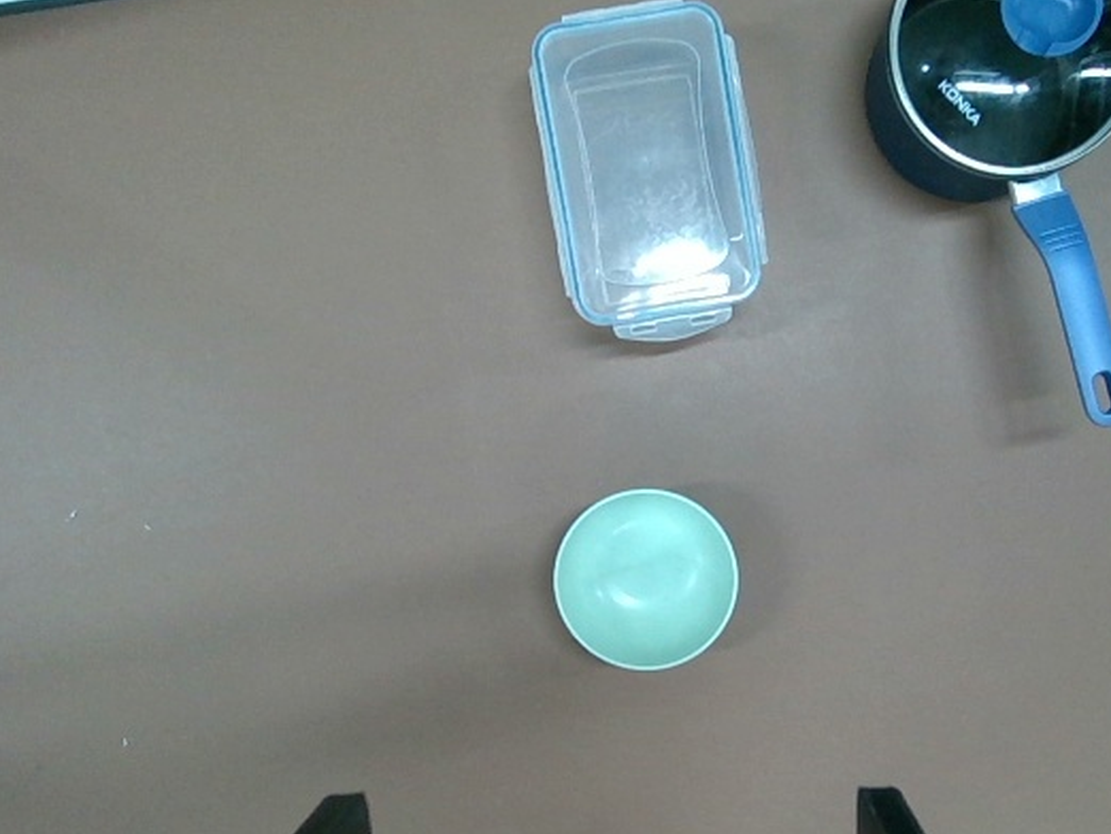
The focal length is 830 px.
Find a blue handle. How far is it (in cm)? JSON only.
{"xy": [1050, 220], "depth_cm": 55.8}
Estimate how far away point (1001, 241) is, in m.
0.626
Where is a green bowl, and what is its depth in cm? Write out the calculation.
Pixel: (648, 571)
Endpoints: (554, 579), (737, 579)
Span in the image = 737 − 554 = 183 px
Actual span ≈ 13.7 cm
Depth = focal length × actual span / span in the image = 830 × 13.7 / 183 = 62.1 cm
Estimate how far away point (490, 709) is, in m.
0.658
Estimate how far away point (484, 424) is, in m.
0.639
